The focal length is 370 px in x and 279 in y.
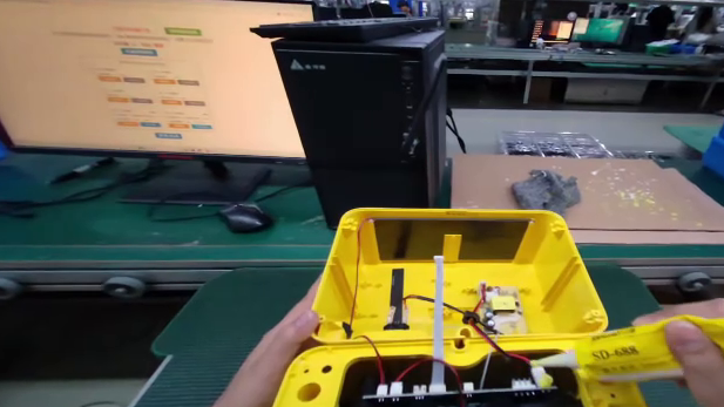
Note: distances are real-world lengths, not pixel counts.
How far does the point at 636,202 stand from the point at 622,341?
56.6 cm

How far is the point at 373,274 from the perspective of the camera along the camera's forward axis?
483 millimetres

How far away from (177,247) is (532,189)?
582 mm

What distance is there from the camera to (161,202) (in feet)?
2.657

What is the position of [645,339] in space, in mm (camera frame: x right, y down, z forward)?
(143, 94, 158)

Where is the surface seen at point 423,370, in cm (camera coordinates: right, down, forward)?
(4.5, 15.8, 26.4)

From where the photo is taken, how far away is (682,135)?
1.743 meters

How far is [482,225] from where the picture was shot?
49.9 centimetres

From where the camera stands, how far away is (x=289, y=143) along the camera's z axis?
0.686m

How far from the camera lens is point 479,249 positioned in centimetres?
48.6

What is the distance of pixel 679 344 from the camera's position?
142 mm

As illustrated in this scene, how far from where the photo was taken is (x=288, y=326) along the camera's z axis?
0.298m

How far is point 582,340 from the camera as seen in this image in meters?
0.191

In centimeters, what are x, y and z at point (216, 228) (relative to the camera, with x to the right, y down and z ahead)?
(-22.0, 5.1, 68.6)
